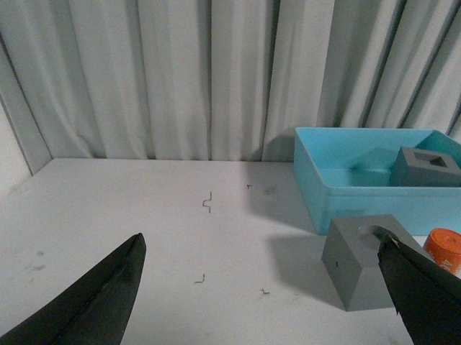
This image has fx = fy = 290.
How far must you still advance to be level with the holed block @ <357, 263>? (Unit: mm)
154 mm
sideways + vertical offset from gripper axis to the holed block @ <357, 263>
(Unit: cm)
13.6 cm right, 17.8 cm down
